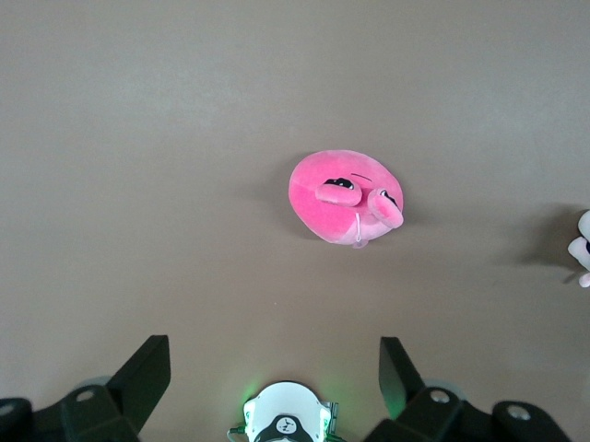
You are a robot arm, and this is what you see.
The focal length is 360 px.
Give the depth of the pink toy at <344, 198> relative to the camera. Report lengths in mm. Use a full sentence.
Seen from the camera, the pink toy at <344, 198> lies at a depth of 468 mm.
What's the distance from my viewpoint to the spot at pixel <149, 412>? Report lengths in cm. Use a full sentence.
Seen from the camera, the spot at pixel <149, 412> lies at a depth of 13.0 cm.
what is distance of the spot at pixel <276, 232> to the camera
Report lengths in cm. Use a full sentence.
Seen from the camera, the spot at pixel <276, 232> lies at a depth of 67.3 cm.
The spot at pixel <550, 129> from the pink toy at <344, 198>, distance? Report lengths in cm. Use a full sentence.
The distance separating the spot at pixel <550, 129> and the pink toy at <344, 198> is roughly 42.2 cm.
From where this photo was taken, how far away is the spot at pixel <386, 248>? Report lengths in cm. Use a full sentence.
The spot at pixel <386, 248> has a depth from the camera of 66.9 cm.
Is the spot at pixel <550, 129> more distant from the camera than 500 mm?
yes
